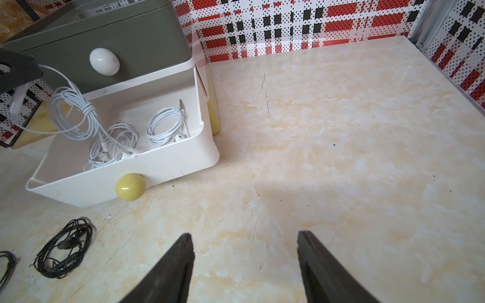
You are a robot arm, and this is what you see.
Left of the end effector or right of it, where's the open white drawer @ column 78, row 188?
Left.

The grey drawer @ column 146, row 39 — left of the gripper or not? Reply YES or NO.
YES.

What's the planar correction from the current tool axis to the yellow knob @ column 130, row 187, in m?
Left 0.124 m / down 0.029 m.

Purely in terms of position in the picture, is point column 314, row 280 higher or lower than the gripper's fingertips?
Lower.

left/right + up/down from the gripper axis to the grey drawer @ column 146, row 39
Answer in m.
Left 0.125 m / up 0.108 m.

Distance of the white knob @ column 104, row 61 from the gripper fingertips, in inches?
9.8 in.

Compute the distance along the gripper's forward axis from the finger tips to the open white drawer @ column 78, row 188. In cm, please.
8.9 cm.

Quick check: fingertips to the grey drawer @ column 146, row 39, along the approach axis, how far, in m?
0.186 m.

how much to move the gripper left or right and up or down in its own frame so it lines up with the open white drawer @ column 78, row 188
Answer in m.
Left 0.189 m / down 0.036 m.

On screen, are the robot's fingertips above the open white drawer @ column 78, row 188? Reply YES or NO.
NO.

